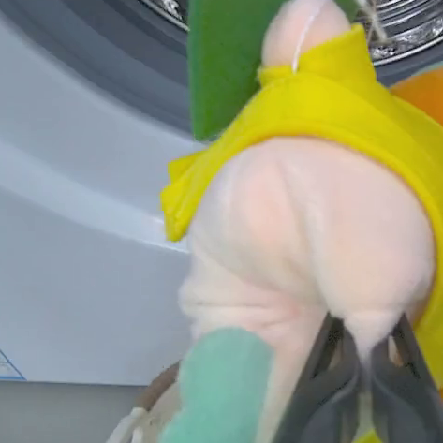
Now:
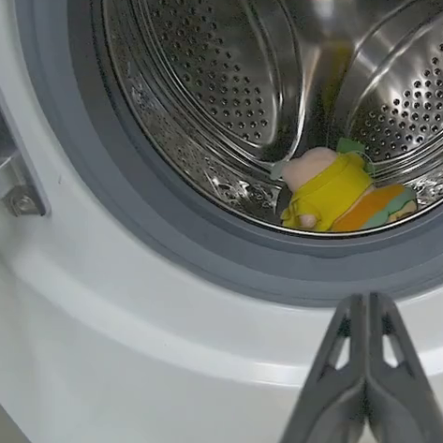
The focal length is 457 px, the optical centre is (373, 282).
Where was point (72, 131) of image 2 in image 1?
out of view
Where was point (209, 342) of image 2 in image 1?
[98, 182]
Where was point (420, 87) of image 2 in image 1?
out of view
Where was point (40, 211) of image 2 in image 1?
out of view
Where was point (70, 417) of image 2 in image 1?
out of view
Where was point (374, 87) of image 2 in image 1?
out of view
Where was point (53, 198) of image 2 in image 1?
out of view
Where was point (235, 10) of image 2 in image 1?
out of view
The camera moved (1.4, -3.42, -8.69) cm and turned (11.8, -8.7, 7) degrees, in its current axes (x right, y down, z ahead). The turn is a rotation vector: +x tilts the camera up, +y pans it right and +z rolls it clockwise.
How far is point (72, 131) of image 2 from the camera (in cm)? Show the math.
Same point in image 1: out of view, so can't triangulate
Depth ≈ 27.3 cm
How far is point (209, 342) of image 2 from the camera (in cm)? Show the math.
Same point in image 1: (98, 182)
Lens distortion: small
Corrected for the turn = (98, 182) rotated by (-11.8, 8.7, -7) degrees = (185, 308)
Shift in y = 308 − 342 = -34 px
Pixels from centre = 308 − 282 = 26 px
Depth = (focal length × move down − pixels from centre × move ahead) / shift = (457 × (-3.42) − 26 × (-8.69)) / (-34) = (-1562.94 − (-225.94)) / (-34) = -1337 / (-34) = 39.3 cm
